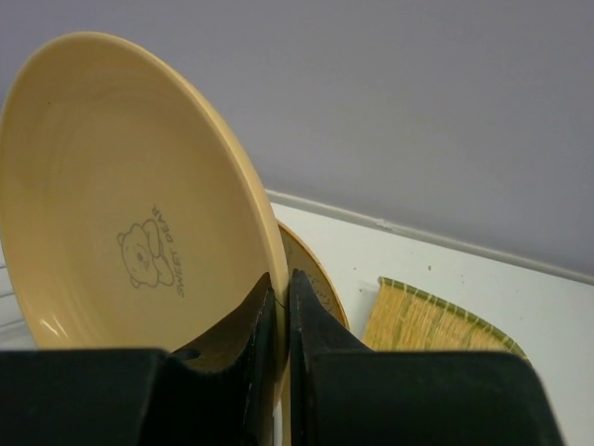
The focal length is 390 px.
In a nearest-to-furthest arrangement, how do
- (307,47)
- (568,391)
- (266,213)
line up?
(266,213), (307,47), (568,391)

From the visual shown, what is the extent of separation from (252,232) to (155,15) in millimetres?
389

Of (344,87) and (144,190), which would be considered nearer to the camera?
(144,190)

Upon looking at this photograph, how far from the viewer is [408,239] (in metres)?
0.618

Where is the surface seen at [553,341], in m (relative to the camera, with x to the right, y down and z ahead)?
(0.378, 0.175, 0.563)

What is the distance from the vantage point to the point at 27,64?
16.5cm

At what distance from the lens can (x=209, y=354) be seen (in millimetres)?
73

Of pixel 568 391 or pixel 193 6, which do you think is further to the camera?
pixel 568 391

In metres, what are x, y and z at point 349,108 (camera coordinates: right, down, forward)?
(0.067, -0.147, 0.504)

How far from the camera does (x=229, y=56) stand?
45.6cm

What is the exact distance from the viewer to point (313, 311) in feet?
0.334

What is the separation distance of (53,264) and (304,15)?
353 mm

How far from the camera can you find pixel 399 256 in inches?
22.80

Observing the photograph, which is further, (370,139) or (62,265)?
(370,139)

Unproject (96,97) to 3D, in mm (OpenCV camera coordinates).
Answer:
(-89, -56, 173)

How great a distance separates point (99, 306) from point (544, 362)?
0.558 m

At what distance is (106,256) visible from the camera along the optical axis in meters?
0.208

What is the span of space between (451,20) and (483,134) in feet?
0.559

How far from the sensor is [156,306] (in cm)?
19.3

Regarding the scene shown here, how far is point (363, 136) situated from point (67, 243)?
1.329 ft

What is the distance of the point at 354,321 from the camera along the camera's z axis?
1.491 ft

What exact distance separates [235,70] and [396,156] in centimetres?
24.9

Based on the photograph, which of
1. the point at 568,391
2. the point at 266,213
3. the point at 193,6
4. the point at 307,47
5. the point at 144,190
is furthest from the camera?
the point at 568,391
